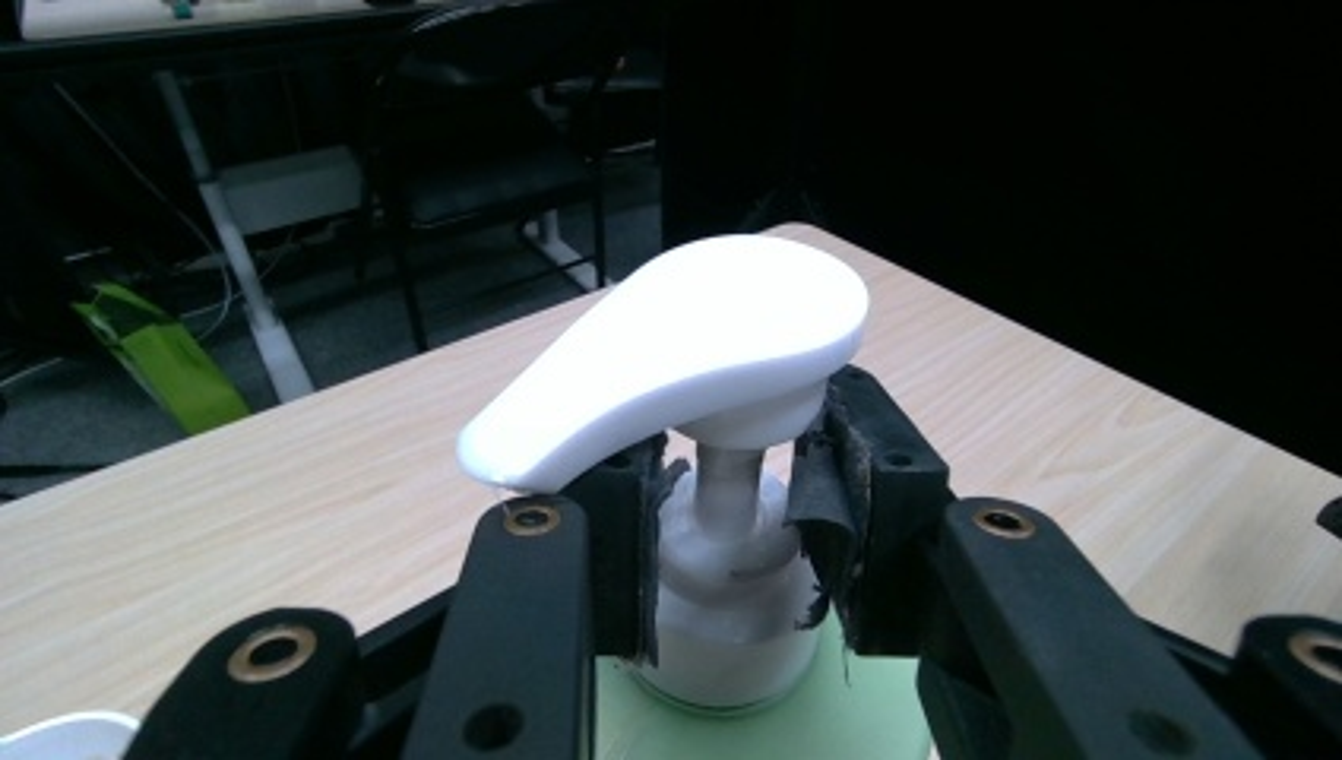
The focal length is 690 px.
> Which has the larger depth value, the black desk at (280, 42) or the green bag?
The green bag.
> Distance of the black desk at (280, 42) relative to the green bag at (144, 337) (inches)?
Roughly 22.7in.
